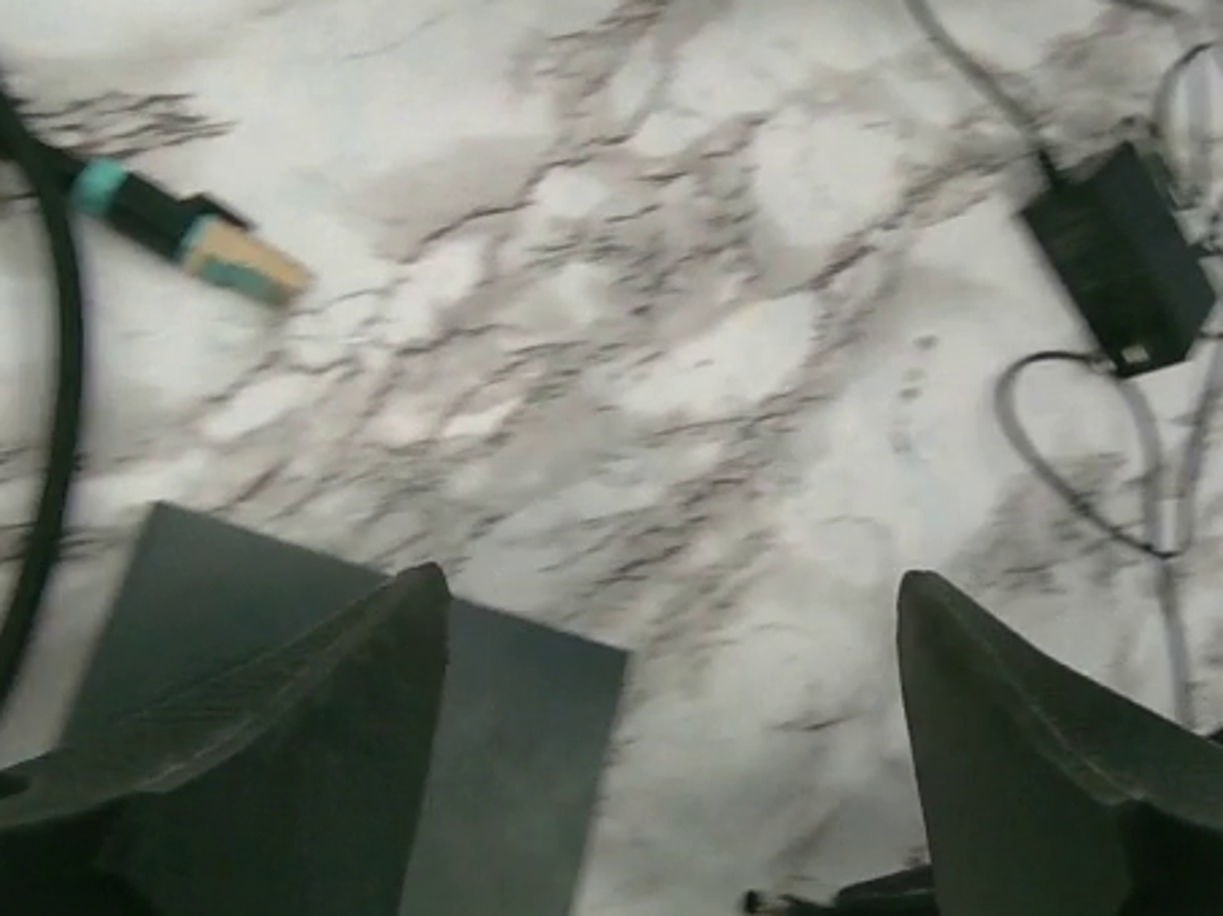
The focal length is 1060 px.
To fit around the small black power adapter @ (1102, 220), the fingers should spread 4.5 centimeters.
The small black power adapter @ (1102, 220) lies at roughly 35.6 centimeters from the camera.
